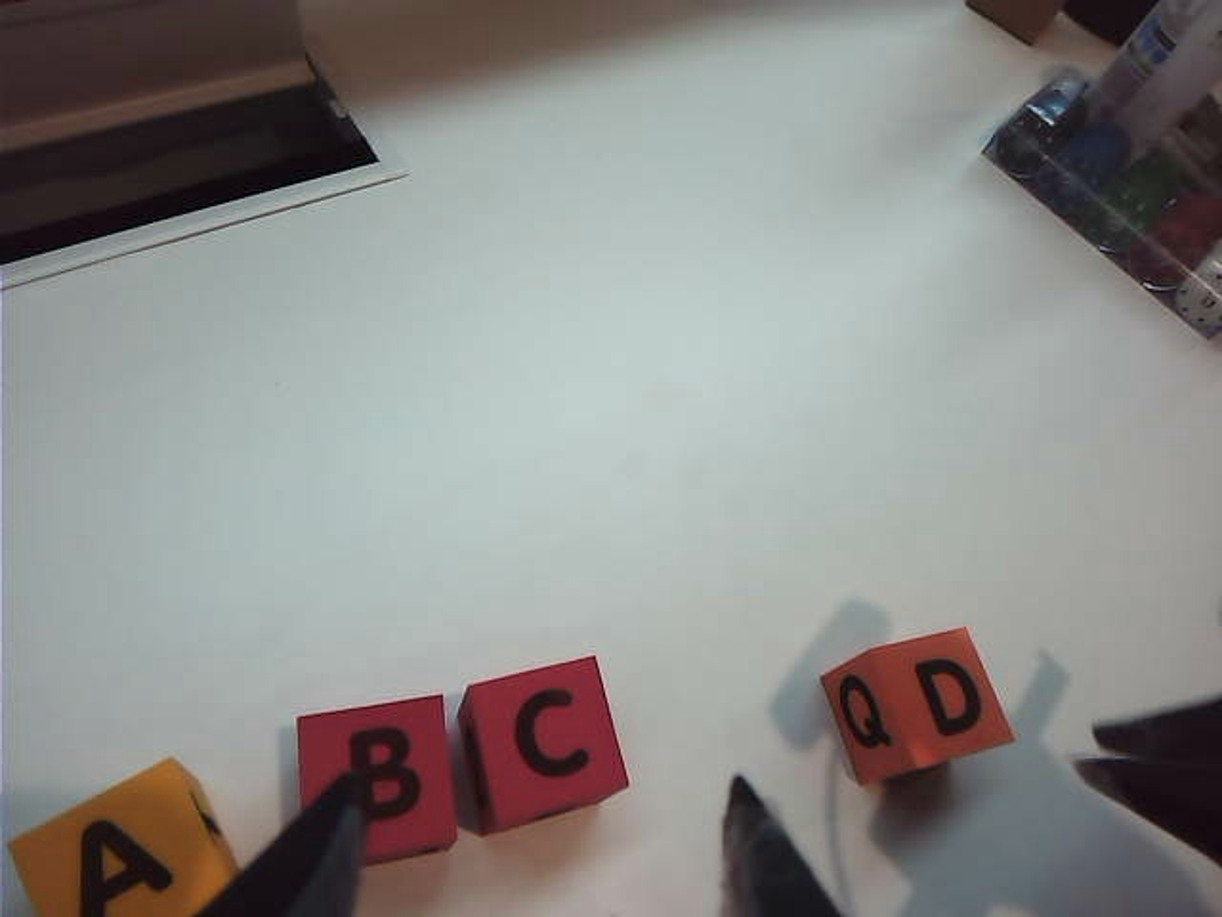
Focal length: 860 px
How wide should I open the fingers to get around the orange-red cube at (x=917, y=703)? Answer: 7.1 cm
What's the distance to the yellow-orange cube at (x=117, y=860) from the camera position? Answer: 27.4 cm
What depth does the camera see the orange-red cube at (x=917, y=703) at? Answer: 36.3 cm
